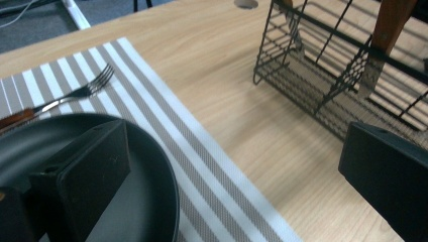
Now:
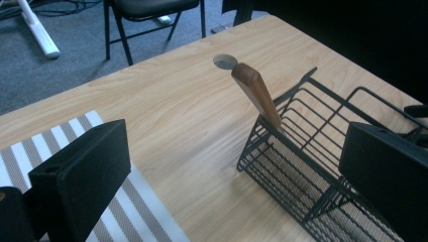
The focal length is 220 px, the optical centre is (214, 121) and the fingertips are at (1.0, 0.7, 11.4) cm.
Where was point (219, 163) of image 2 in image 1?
[236, 78]
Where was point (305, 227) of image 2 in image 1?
[316, 118]
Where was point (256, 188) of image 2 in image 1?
[272, 97]
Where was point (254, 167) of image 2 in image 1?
[274, 78]
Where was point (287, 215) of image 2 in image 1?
[304, 117]
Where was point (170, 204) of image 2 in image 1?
[190, 105]
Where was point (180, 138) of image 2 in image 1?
[200, 59]
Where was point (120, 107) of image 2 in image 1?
[148, 35]
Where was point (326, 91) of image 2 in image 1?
out of view
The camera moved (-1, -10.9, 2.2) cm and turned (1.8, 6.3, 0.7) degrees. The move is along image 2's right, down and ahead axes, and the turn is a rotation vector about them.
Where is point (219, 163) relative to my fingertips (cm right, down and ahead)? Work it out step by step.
Match in image 1: (236, 78)
Lens distortion: small
Corrected for the turn = (236, 78) rotated by (-1.8, -6.3, -0.7) degrees = (211, 85)
Shift in y = 85 - 163 = -78 px
Pixels from centre = 85 - 121 = -36 px
Depth = (focal length × move down - pixels from centre × move ahead) / shift = (220 × (-10.9) - (-36) × 2.2) / (-78) = (-2398 - (-79.2)) / (-78) = -2318.8 / (-78) = 29.7 cm
Right of the camera = (x - centre x) × depth / focal length = (219 - 214) × 29.7 / 220 = 0.7 cm
Down from the camera = (y - centre y) × depth / focal length = (163 - 121) × 29.7 / 220 = 5.7 cm
Offset = (right, down, depth) - fingertips = (0.7, 5.7, 29.7) - (1.0, 0.7, 11.4) = (-0.3, 5.0, 18.3) cm
Between the fingers? no
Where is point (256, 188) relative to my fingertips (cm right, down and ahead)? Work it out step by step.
Match in image 1: (272, 97)
Lens distortion: small
Corrected for the turn = (272, 97) rotated by (-1.8, -6.3, -0.7) degrees = (246, 104)
Shift in y = 104 - 188 = -84 px
Pixels from centre = 104 - 121 = -17 px
Depth = (focal length × move down - pixels from centre × move ahead) / shift = (220 × (-10.9) - (-17) × 2.2) / (-84) = (-2398 - (-37.4)) / (-84) = -2360.6 / (-84) = 28.1 cm
Right of the camera = (x - centre x) × depth / focal length = (256 - 214) × 28.1 / 220 = 5.4 cm
Down from the camera = (y - centre y) × depth / focal length = (188 - 121) × 28.1 / 220 = 8.6 cm
Offset = (right, down, depth) - fingertips = (5.4, 8.6, 28.1) - (1.0, 0.7, 11.4) = (4.4, 7.9, 16.7) cm
Between the fingers? no
